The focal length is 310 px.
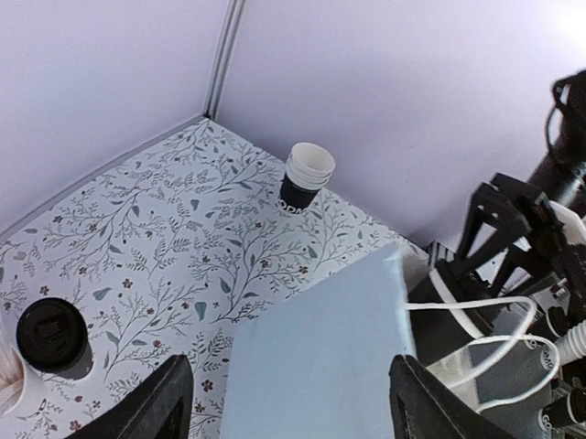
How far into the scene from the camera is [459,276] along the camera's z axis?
0.229 metres

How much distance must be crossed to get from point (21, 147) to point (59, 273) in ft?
0.721

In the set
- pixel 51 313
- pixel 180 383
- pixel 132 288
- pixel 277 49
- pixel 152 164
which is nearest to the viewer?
pixel 180 383

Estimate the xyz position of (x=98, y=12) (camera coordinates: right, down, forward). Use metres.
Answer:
(-0.311, -0.330, 0.366)

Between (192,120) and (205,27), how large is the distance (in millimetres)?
258

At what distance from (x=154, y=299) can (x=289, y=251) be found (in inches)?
10.61

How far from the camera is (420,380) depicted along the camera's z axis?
2.92 inches

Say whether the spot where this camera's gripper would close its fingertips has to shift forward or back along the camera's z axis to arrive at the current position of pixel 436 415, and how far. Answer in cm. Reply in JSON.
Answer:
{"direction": "back", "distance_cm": 3.3}

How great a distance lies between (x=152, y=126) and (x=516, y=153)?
0.854 metres

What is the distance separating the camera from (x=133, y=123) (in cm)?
61.2

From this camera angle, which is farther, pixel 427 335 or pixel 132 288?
pixel 132 288

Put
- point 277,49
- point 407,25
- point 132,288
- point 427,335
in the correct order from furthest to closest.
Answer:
1. point 277,49
2. point 407,25
3. point 132,288
4. point 427,335

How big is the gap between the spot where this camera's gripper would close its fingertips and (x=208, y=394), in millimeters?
358

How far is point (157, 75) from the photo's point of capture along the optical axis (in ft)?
1.941

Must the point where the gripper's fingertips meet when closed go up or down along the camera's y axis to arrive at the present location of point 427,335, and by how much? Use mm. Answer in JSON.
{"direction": "down", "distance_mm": 52}

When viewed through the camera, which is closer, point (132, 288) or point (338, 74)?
point (132, 288)

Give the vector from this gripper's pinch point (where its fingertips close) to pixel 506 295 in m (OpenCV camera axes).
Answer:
(0.204, 0.024, 0.146)

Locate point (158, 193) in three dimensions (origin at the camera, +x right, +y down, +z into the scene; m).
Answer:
(-0.262, -0.044, 0.585)

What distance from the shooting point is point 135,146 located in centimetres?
65.9

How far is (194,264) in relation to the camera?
0.509 metres

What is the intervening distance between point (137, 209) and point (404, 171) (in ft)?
1.972

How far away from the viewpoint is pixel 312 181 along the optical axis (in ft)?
1.927

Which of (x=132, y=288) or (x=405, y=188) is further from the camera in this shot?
(x=405, y=188)

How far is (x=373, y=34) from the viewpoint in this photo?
57.6 centimetres

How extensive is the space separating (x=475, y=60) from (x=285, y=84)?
1.483ft

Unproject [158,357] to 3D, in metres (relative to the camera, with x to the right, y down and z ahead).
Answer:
(-0.186, 0.201, 0.384)

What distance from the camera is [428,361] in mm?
248
